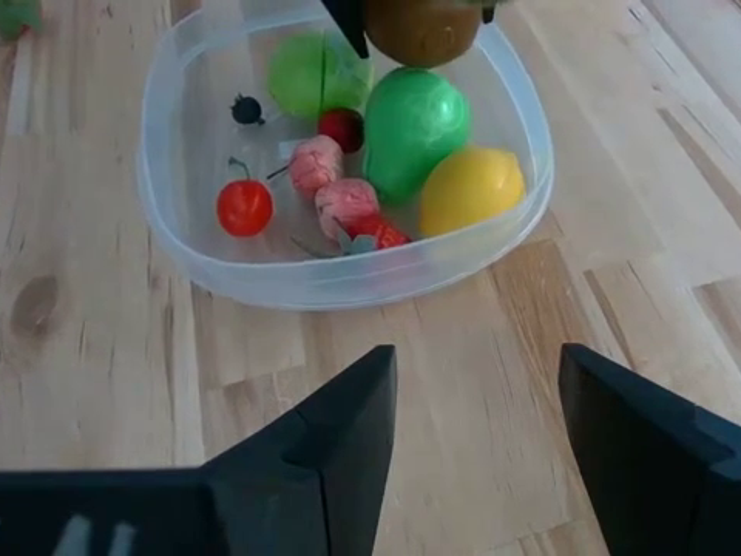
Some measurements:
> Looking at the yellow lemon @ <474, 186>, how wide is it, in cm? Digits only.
4.5
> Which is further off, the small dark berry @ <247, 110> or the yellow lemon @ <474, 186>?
small dark berry
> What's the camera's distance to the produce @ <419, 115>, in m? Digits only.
0.224
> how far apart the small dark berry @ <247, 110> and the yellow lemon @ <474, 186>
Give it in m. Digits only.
0.137
